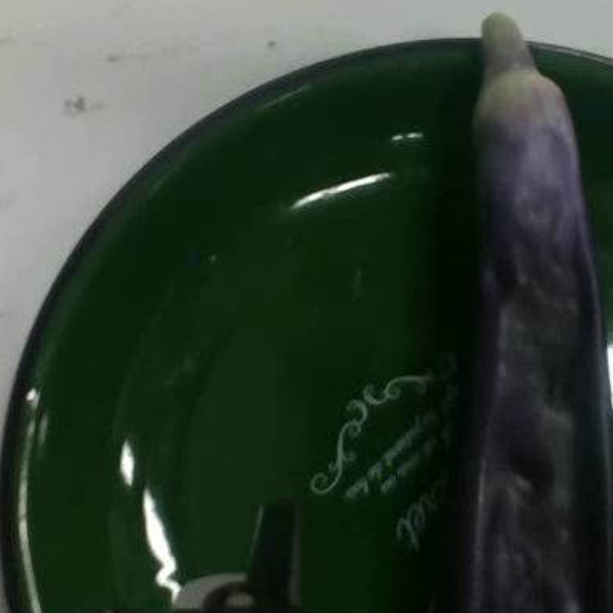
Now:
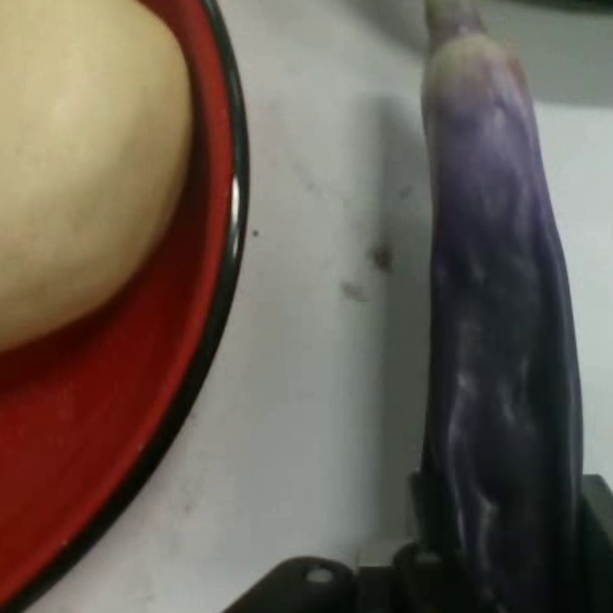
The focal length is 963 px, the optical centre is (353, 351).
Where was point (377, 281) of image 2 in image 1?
out of view
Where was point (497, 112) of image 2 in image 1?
moved
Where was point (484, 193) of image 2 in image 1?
moved
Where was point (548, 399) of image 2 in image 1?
moved
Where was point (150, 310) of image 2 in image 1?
out of view
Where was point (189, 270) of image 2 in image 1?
out of view
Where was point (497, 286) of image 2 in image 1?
moved
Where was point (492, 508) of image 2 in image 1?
moved
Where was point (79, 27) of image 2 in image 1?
out of view
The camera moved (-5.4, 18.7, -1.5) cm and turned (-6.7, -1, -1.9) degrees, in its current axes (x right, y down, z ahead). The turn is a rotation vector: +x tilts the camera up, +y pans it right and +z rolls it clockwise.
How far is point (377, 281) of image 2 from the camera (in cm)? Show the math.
In image 1: out of view, so can't triangulate
Estimated depth ≈ 24.8 cm
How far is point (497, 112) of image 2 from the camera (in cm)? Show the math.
In image 1: it moved, so can't triangulate
Estimated depth ≈ 18.5 cm
